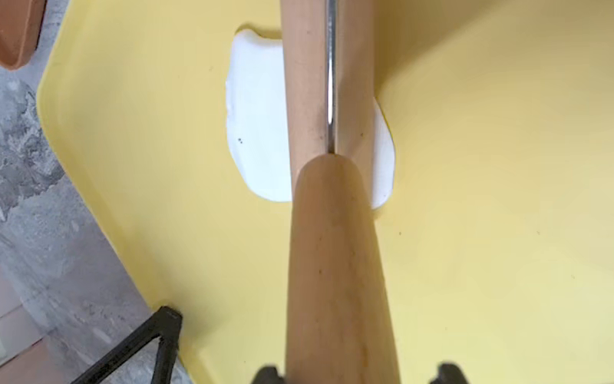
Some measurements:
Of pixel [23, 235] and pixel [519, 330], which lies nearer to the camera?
Pixel [519, 330]
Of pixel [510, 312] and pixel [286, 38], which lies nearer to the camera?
Pixel [286, 38]
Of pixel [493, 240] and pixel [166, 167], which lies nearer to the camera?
Pixel [493, 240]
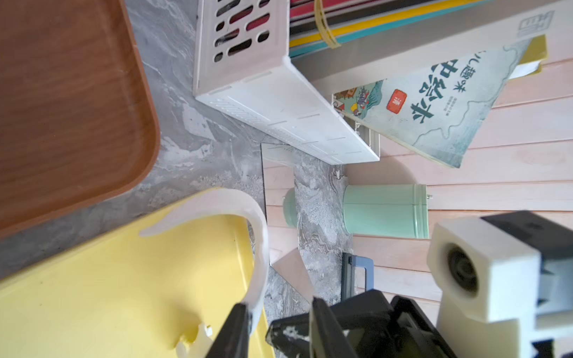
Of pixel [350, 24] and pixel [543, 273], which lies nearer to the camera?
Pixel [543, 273]
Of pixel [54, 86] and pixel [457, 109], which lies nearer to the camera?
Pixel [54, 86]
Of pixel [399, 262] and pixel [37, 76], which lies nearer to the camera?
Pixel [37, 76]
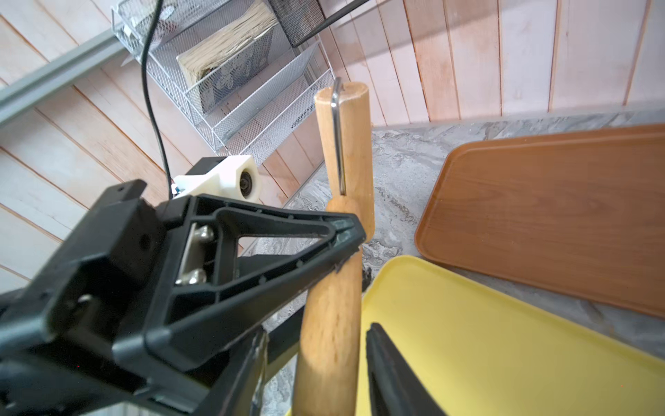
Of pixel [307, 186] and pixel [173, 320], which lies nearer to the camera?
Pixel [173, 320]
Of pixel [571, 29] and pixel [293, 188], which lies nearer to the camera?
Pixel [571, 29]
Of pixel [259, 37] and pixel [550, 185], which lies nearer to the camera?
Pixel [550, 185]
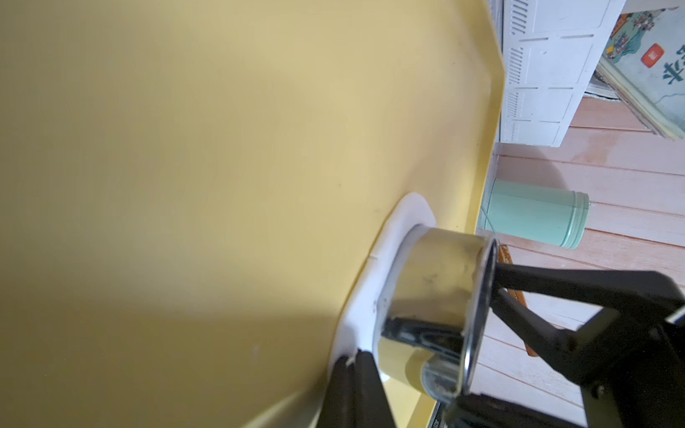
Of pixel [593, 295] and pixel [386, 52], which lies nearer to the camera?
Pixel [386, 52]
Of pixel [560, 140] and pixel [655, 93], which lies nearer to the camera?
Pixel [655, 93]
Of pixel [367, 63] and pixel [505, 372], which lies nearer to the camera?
Pixel [367, 63]
